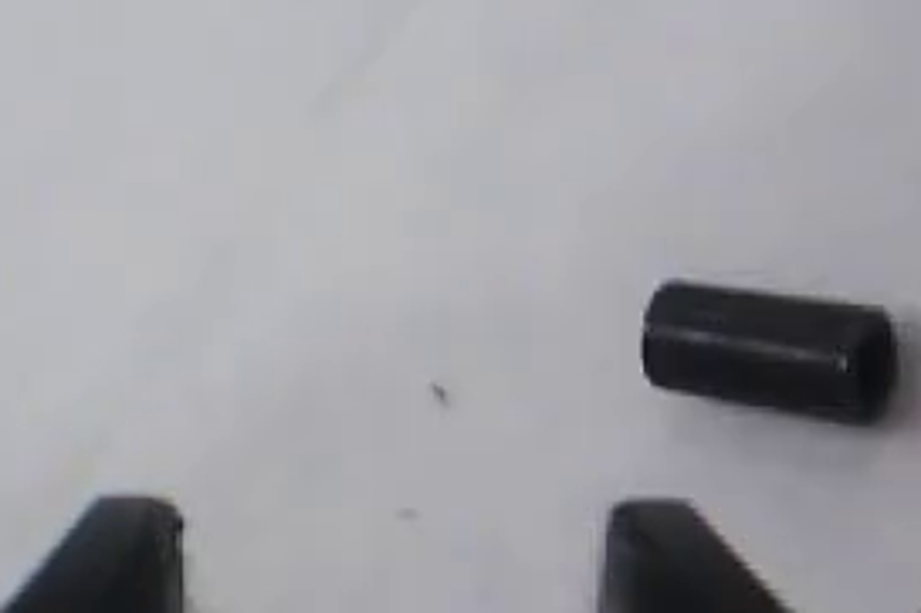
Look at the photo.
Query: To grasp the sleeve, what opening width is needed?
Result: 17 millimetres
Query: What's your best estimate of how long the sleeve is?
Result: 38 millimetres
